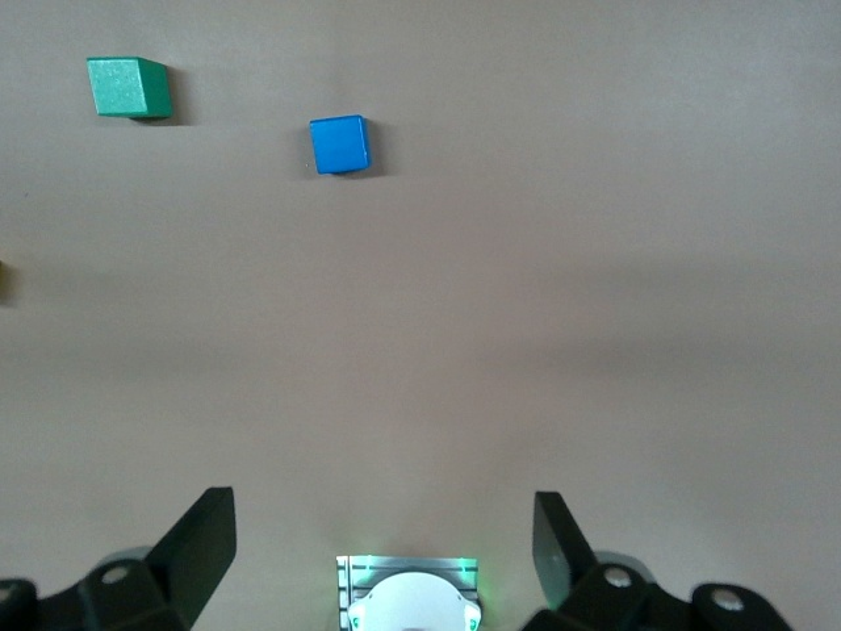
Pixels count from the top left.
the blue block at <339, 138> span across	48 millimeters
the blue block at <339, 138> distance from viewpoint	445 millimeters
